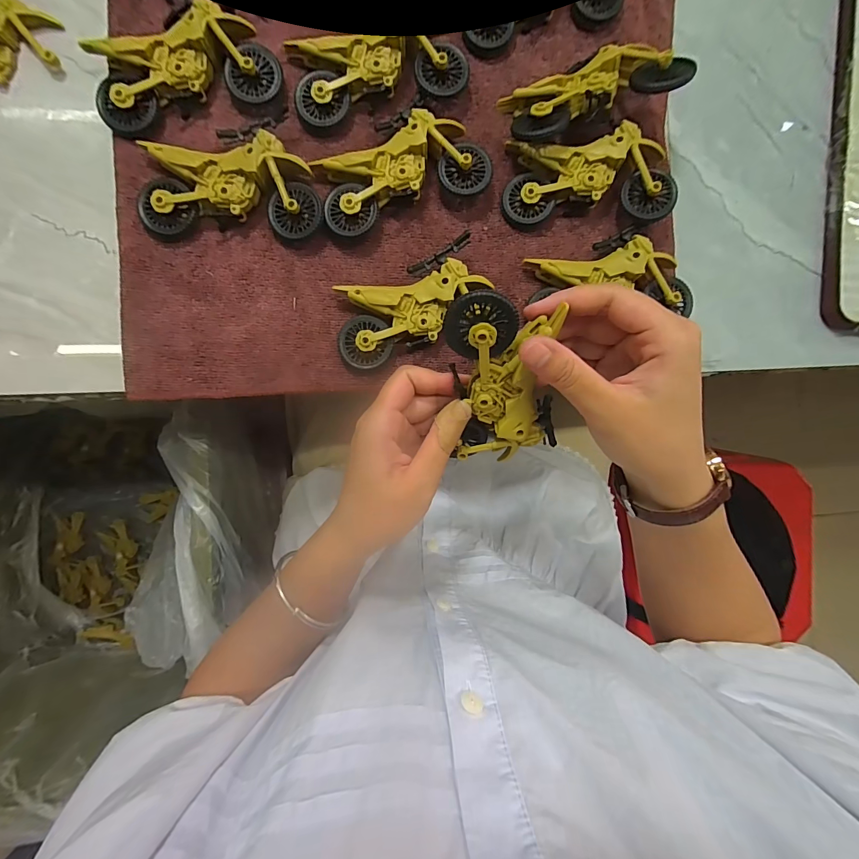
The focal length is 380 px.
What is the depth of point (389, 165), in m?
0.250
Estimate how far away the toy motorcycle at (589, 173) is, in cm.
26.8
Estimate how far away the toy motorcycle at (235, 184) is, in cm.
25.2
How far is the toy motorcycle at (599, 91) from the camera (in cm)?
26.0
